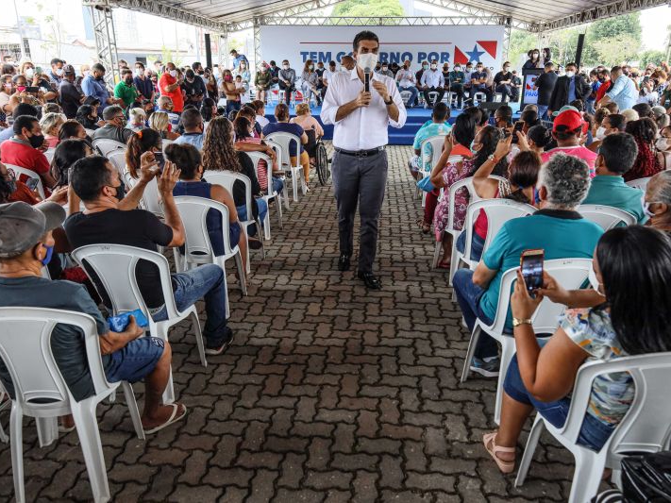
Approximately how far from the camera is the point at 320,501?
6.42ft

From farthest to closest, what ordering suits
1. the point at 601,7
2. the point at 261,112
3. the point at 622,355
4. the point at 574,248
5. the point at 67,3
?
the point at 67,3 → the point at 601,7 → the point at 261,112 → the point at 574,248 → the point at 622,355

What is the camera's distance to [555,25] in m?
20.3

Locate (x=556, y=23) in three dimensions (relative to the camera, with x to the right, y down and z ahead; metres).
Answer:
(9.34, -9.66, 20.12)

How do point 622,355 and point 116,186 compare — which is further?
point 116,186

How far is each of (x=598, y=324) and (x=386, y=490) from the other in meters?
1.14

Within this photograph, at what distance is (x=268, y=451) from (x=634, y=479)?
1.48 m

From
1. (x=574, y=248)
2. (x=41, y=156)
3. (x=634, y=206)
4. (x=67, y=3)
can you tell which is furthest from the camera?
(x=67, y=3)

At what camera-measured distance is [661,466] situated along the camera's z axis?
50.4 inches

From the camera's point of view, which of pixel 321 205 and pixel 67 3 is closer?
pixel 321 205

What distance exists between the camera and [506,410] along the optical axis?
2.06 m

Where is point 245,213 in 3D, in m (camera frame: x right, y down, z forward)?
(-0.77, -0.32, 4.11)

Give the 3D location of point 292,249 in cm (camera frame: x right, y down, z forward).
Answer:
(-43, -2, 478)

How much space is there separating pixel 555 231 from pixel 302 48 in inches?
745

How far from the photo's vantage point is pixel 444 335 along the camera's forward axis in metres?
3.22

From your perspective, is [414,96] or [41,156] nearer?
[41,156]

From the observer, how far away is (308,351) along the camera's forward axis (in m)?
3.04

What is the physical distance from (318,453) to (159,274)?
3.81 ft

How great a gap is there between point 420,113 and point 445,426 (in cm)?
1202

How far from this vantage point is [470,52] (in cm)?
1868

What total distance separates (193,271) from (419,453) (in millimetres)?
1615

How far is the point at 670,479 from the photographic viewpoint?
48.9 inches

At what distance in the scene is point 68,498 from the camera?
1984 mm
